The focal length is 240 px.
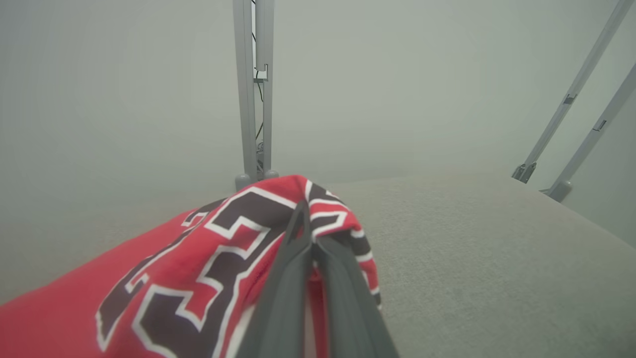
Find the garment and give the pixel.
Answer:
[174, 268]

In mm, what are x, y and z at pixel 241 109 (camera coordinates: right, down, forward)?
(-171, -179, 540)

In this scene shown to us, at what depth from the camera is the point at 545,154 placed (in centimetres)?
87.0

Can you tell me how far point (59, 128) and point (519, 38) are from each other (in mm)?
1093

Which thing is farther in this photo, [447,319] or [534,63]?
[534,63]

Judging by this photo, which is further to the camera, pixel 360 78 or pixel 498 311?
pixel 360 78

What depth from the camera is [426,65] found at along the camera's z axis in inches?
23.83

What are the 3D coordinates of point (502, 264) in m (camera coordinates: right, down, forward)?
(0.208, 0.085, 0.270)

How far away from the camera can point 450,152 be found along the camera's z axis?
79.7 centimetres

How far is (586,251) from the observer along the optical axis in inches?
12.09

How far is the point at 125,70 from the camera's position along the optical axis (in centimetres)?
43.6

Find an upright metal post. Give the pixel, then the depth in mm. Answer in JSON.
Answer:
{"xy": [248, 99], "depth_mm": 535}

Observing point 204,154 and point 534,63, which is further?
point 534,63

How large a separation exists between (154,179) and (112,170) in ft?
0.28

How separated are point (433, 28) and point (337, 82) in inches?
10.11

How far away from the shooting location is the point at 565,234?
13.14 inches

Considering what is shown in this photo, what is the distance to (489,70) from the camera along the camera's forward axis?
2.155 feet

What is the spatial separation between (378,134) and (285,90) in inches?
11.14

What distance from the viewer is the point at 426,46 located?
0.58 meters
